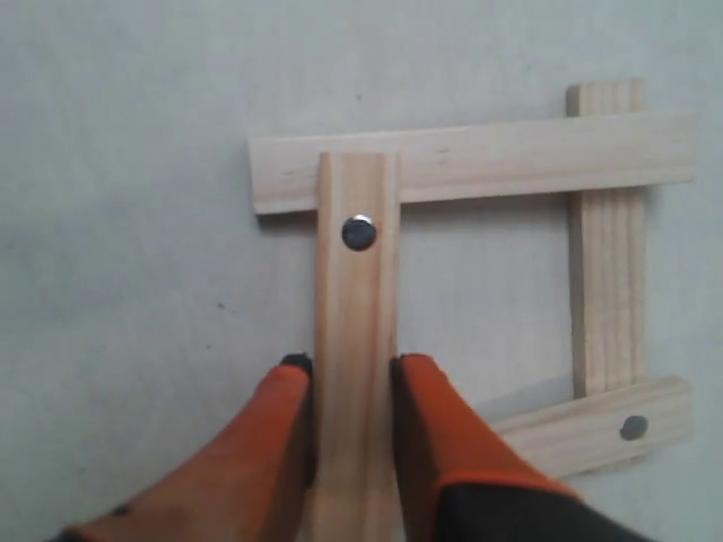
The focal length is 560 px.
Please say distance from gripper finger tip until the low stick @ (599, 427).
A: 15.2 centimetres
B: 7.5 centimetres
B: 7.5 centimetres

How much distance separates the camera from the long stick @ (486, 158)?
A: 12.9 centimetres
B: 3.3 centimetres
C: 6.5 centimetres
A: 12.9 centimetres

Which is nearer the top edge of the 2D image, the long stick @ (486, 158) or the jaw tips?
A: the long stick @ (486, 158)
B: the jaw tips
A: the long stick @ (486, 158)

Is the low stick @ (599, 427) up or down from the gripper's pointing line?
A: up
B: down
B: down

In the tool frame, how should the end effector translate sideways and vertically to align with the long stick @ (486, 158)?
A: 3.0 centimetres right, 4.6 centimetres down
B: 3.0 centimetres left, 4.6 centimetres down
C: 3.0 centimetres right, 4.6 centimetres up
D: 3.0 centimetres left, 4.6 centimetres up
C: 3.0 centimetres right, 4.6 centimetres up

